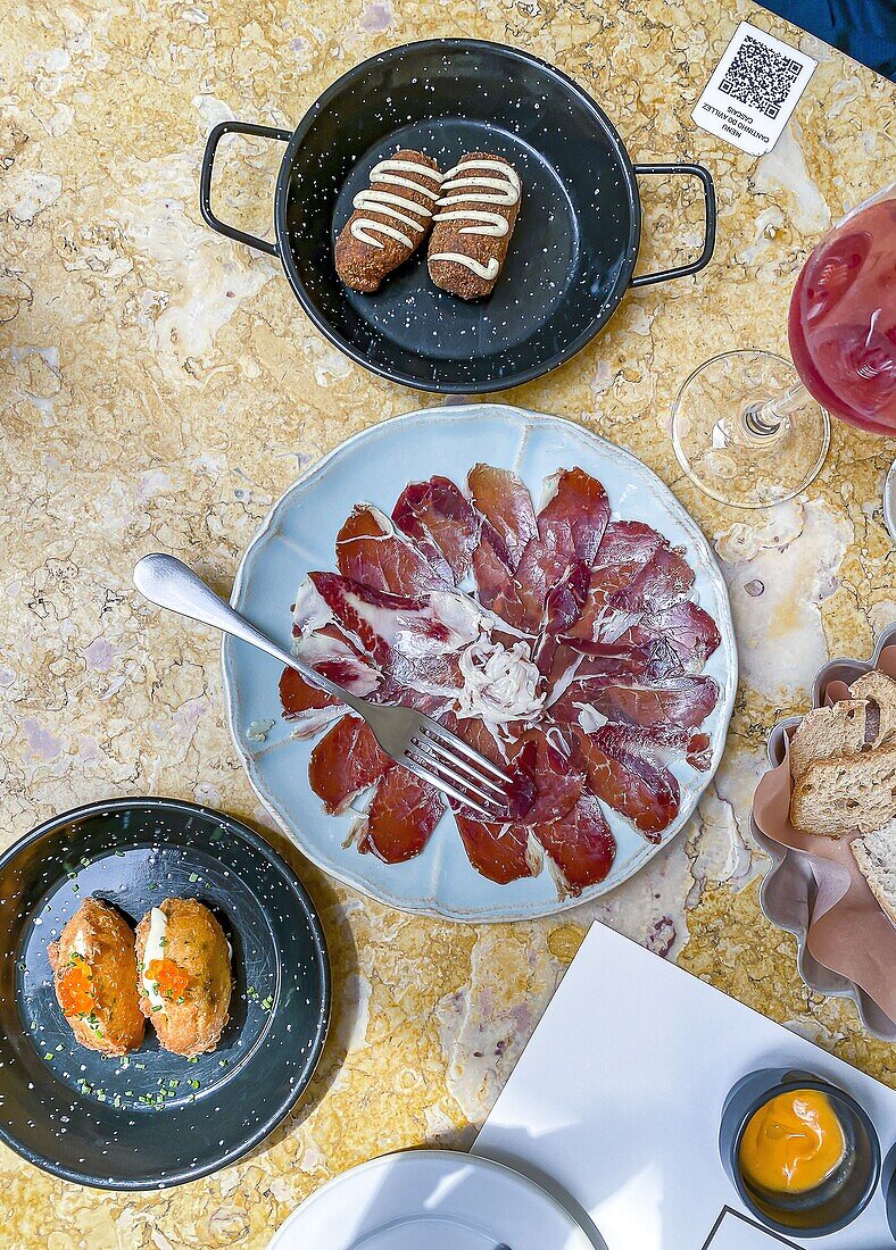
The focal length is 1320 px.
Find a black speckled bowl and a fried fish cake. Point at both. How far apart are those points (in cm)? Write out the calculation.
Black speckled bowl: at (545, 238), depth ≈ 62.6 cm
Fried fish cake: at (98, 978), depth ≈ 58.1 cm
Difference across the image ≈ 39.3 cm
Depth difference = 62.6 − 58.1 = 4.5 cm
Straight-line distance = √(difference across the image² + depth difference²) = √(39.3² + 4.5²) = 39.6 cm
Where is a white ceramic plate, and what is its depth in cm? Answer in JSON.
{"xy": [315, 550], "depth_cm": 60.0}
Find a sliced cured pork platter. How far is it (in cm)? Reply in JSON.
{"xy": [486, 651], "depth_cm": 60.0}
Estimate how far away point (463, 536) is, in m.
0.607
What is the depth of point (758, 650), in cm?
61.7
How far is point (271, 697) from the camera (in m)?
0.596
